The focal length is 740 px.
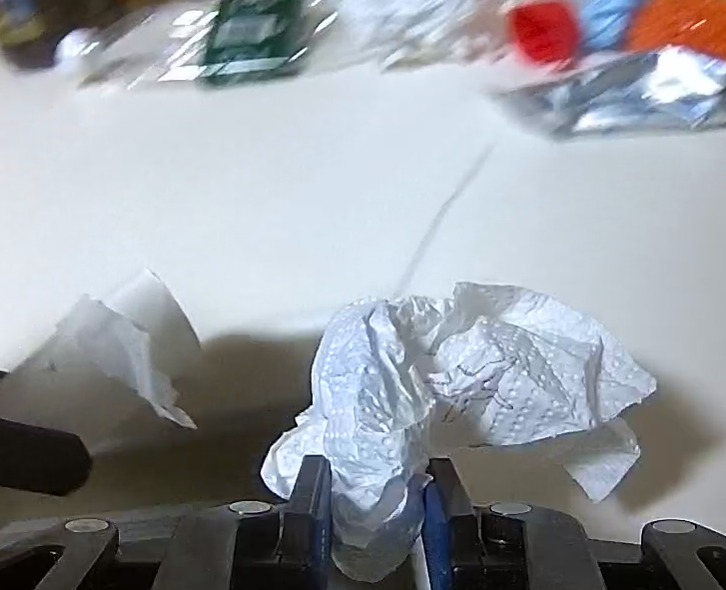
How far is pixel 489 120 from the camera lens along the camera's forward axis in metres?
0.357

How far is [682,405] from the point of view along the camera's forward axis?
0.223 m

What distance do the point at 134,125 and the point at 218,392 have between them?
0.725 feet

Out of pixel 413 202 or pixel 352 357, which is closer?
pixel 352 357

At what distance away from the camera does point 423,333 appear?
150 millimetres

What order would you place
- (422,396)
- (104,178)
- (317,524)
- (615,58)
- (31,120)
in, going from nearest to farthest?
(317,524), (422,396), (615,58), (104,178), (31,120)

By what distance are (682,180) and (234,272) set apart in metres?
0.197

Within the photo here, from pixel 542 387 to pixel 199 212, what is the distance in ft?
0.770

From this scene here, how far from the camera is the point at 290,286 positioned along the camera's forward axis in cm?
29.3

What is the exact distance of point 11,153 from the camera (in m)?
0.425

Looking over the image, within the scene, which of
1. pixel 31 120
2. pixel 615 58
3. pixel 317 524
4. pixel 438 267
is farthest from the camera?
pixel 31 120

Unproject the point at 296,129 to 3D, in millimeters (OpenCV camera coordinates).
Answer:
(-35, -86, 380)

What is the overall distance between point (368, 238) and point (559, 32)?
0.569ft

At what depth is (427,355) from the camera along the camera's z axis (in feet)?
0.480

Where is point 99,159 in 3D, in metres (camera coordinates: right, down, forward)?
(-0.147, -0.076, 0.395)

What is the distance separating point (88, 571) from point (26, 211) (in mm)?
340

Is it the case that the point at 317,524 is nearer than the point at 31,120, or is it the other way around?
the point at 317,524

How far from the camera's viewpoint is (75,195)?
0.372 meters

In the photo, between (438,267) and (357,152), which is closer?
(438,267)

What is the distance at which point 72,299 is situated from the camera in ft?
1.018

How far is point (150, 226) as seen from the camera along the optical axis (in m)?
0.339

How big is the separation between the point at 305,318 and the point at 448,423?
142 mm

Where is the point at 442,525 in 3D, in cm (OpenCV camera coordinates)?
(1.1, 3.2, 10.1)
